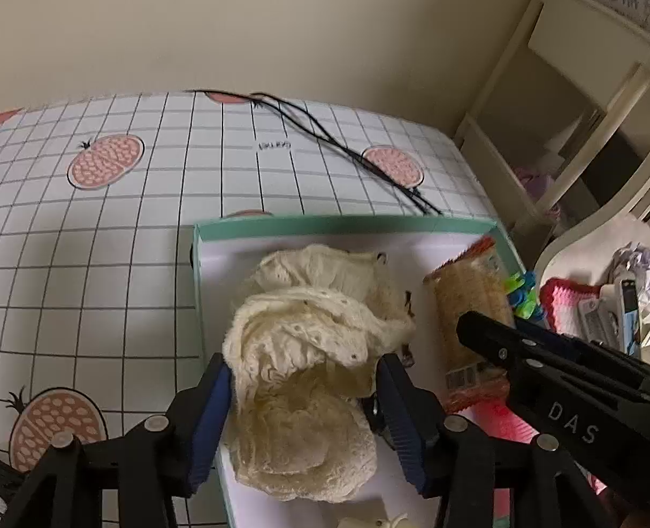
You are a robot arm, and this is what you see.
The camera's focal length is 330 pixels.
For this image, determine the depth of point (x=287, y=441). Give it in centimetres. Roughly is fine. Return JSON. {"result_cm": 10}
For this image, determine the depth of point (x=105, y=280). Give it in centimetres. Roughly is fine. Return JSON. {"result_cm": 16}
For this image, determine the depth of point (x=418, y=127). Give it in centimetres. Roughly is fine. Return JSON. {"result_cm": 37}
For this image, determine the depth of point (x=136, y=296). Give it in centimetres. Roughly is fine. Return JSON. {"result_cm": 16}
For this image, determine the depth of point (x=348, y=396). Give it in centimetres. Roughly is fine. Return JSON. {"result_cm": 12}
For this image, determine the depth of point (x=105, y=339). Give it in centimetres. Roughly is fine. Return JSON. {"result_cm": 14}
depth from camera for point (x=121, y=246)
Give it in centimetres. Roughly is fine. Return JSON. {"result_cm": 18}
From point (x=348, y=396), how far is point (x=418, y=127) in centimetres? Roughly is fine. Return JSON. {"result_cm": 35}
